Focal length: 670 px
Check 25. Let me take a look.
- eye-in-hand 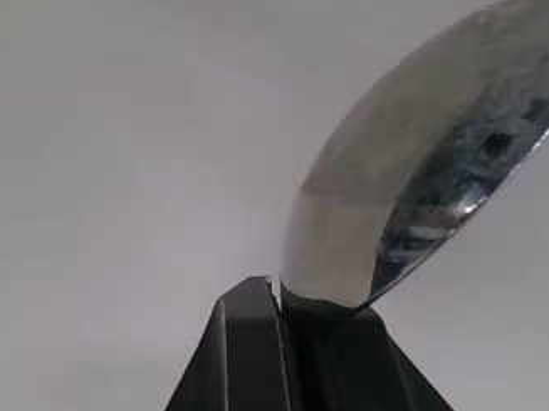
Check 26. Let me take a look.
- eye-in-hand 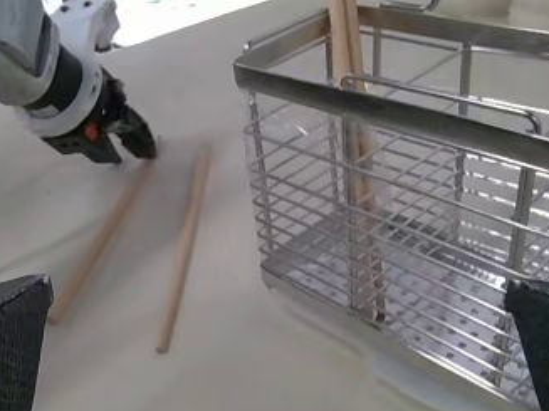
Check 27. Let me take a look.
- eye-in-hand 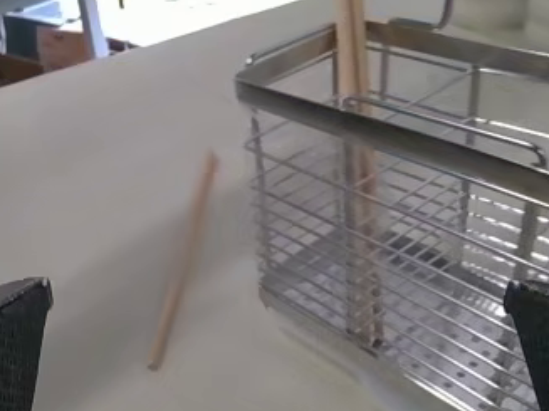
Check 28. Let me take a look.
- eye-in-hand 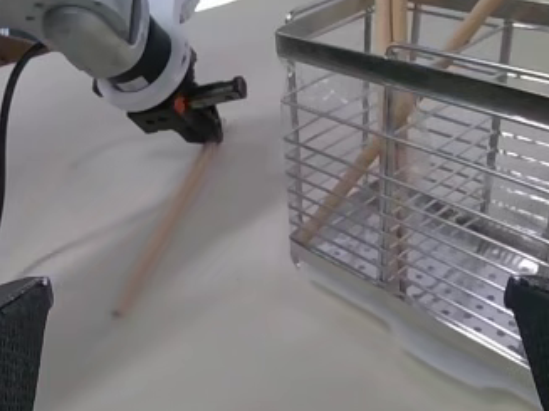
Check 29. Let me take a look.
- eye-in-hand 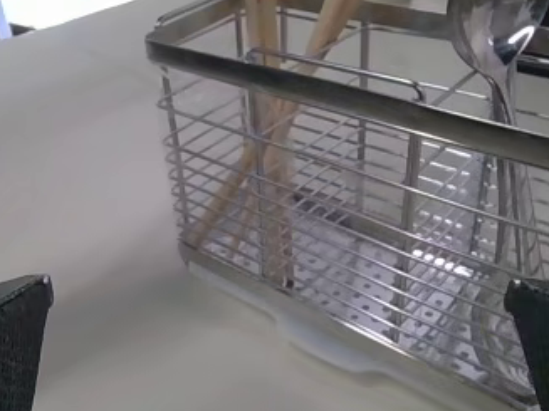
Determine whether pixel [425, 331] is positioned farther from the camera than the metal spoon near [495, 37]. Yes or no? yes
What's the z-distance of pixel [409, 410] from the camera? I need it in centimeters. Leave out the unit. 29.5
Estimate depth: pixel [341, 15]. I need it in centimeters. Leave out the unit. 29.5
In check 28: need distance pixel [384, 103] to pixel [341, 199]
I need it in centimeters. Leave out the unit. 8.8
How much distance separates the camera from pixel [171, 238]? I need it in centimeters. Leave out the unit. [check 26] 43.5
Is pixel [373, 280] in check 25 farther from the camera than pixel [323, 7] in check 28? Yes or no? no
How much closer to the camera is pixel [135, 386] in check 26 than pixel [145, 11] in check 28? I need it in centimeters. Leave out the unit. 7.3
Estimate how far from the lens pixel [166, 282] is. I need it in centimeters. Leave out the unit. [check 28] 37.9
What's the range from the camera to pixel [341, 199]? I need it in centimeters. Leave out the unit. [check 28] 35.5
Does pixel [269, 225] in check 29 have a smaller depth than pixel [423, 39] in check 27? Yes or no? no
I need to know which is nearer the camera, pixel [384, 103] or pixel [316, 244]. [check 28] pixel [384, 103]
